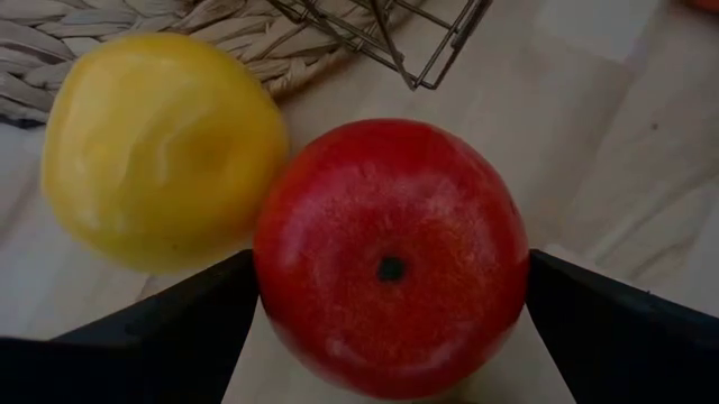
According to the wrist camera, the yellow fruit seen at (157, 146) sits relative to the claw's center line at 1.4 inches up.
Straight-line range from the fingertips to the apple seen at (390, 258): 1.2 inches.
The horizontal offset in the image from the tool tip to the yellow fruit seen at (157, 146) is 2.6 inches to the left.
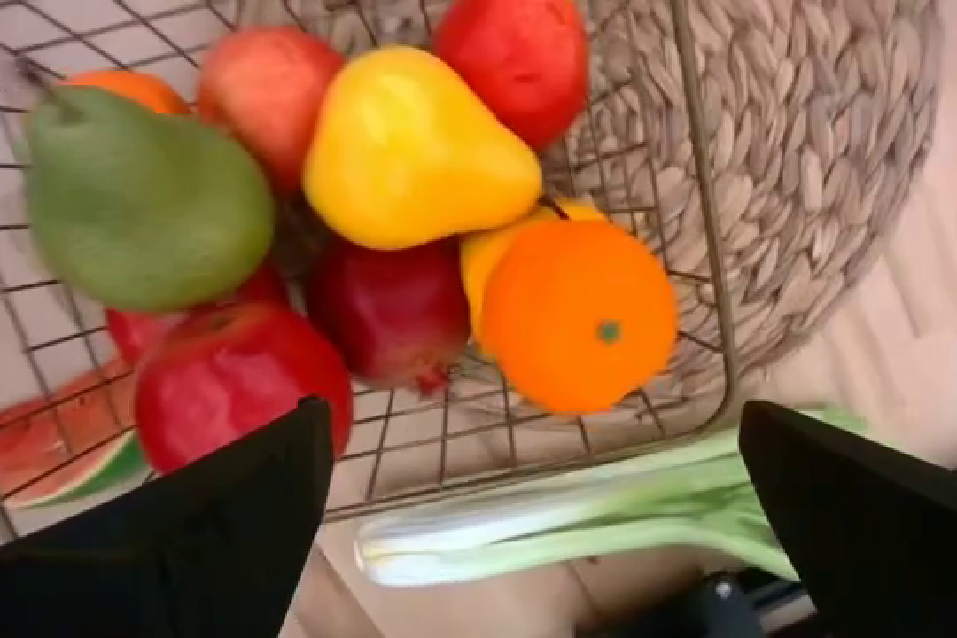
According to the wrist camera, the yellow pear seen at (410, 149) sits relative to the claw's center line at 1.6 inches up.
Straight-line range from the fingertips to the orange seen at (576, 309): 3.6 inches.
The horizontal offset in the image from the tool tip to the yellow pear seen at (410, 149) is 1.6 inches to the left.
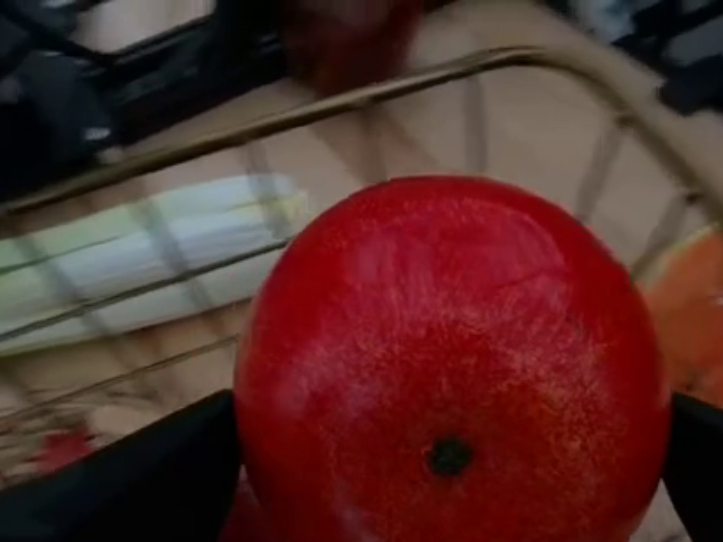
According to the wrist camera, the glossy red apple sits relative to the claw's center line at 0.7 inches up.
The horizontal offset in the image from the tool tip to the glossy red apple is 0.2 inches to the left.
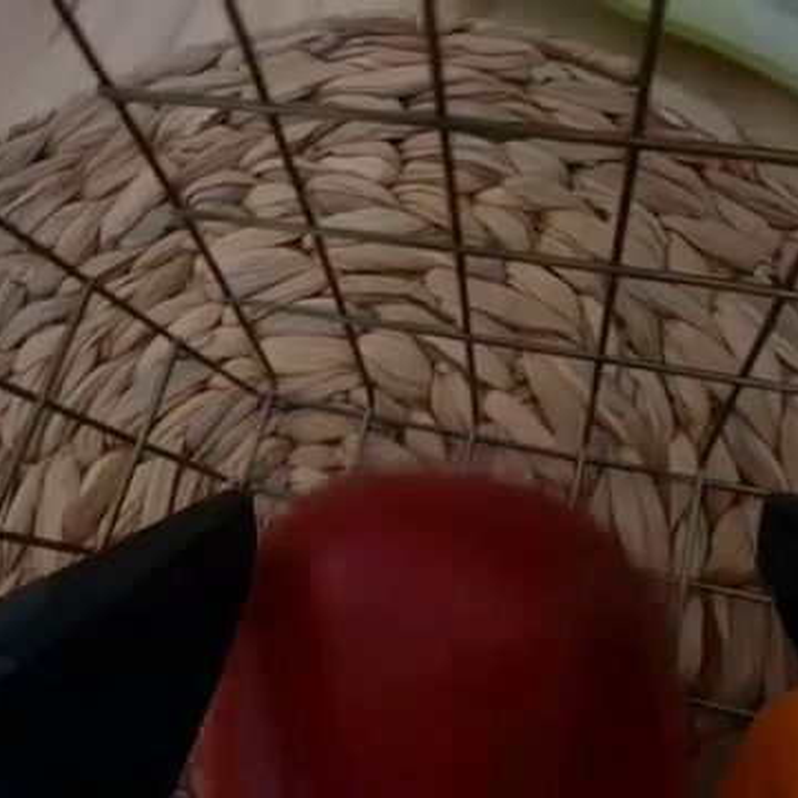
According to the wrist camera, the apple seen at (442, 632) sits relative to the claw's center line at 0.2 inches down.
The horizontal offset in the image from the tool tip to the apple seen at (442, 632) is 0.5 inches to the left.
